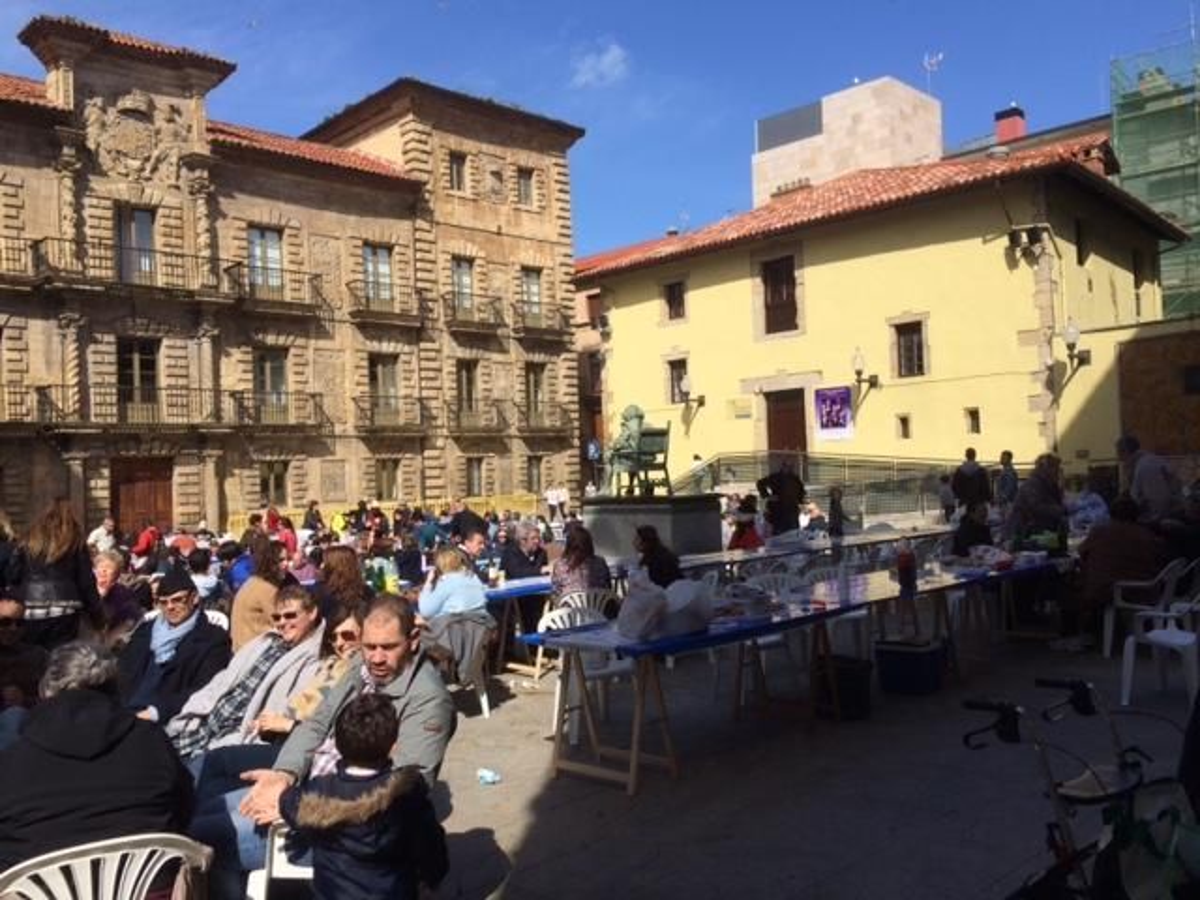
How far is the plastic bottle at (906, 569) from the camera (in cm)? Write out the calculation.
Endpoints: (906, 540), (906, 597)
True size ≈ 38.0 cm
Apparent size = 597 - 540 = 57 px
Focal length ≈ 1030 px
Distance = focal length × true size / apparent size = 1030 × 38.0 / 57 = 686.7 cm
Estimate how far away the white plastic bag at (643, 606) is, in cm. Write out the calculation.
Endpoints: (643, 571), (622, 638)
True size ≈ 37.0 cm
Apparent size = √((643 - 622)² + (638 - 571)²) = 70 px
Distance = focal length × true size / apparent size = 1030 × 37.0 / 70 = 544.4 cm
